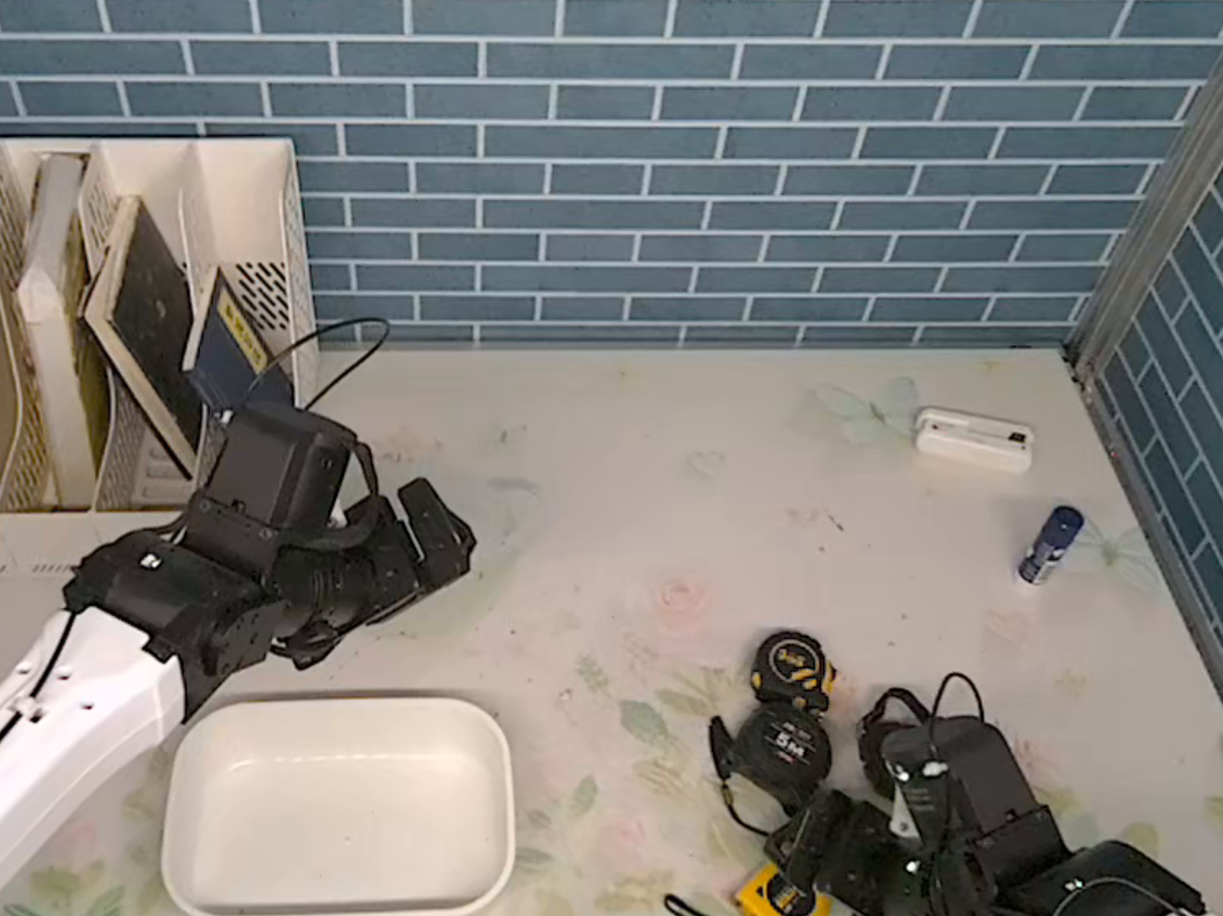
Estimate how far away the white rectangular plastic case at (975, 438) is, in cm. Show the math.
Physical size ~ 11.6 cm
Opposite edges: (915, 424), (1035, 452)
Apparent size = sqrt((1035 - 915)**2 + (452 - 424)**2) = 123 px
Focal length ~ 1210 px
Distance from the camera = focal length * physical size / apparent size = 1210 * 11.6 / 123 = 114.1 cm
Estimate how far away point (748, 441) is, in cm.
115.8
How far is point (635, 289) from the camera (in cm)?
121.0
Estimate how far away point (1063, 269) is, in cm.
120.2
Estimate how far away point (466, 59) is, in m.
1.023
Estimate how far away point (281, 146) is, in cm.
102.1
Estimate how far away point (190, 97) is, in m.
1.047
